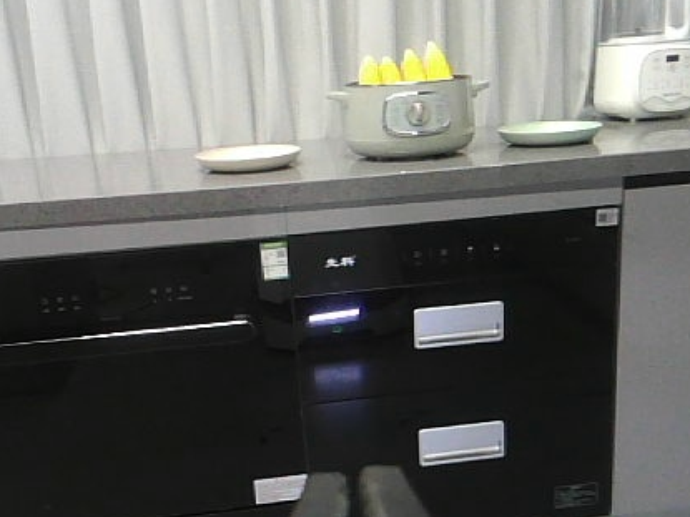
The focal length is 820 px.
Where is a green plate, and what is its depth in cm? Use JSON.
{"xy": [551, 132], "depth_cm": 154.0}
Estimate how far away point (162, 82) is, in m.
1.867
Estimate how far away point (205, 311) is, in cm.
139.6
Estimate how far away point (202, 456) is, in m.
1.470
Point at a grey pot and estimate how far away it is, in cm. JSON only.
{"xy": [406, 118], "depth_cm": 143.5}
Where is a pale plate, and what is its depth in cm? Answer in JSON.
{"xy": [248, 155], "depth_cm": 158.9}
